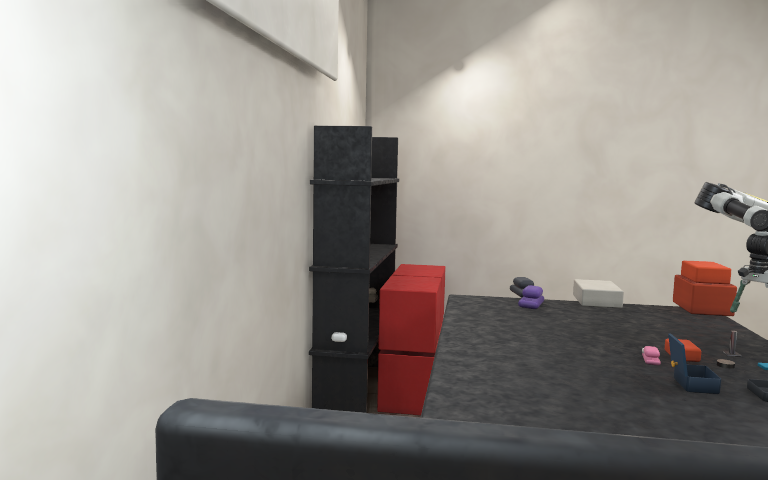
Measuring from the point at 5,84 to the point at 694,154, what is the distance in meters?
4.221

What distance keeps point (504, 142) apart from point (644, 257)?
131.3 centimetres

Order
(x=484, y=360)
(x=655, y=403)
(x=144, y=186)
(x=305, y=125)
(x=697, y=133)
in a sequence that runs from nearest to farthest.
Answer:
(x=144, y=186)
(x=655, y=403)
(x=484, y=360)
(x=305, y=125)
(x=697, y=133)

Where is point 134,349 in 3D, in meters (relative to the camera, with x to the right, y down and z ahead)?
(-0.642, 0.282, 1.519)

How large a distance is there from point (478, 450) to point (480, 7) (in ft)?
13.849

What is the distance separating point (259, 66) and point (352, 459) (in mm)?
2018

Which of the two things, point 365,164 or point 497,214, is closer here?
point 365,164

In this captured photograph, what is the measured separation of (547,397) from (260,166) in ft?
4.508

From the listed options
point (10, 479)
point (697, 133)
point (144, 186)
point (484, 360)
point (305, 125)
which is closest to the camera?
point (10, 479)

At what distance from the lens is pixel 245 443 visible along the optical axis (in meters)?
0.552

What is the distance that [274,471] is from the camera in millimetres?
550

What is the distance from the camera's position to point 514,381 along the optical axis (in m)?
1.891

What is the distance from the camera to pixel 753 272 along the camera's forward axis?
2072mm

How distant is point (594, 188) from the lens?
14.044ft

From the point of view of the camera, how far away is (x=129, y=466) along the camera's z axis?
151.8 cm

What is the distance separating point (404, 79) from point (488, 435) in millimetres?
4105

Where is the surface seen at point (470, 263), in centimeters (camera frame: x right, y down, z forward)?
(65.7, 17.8, 448.2)

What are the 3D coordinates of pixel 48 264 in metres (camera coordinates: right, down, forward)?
(-0.682, 0.050, 1.200)

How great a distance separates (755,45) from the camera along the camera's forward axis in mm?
4012

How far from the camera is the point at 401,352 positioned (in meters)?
3.368

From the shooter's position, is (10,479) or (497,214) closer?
(10,479)

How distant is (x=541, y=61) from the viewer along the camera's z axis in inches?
166.81

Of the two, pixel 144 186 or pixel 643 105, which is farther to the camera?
pixel 643 105
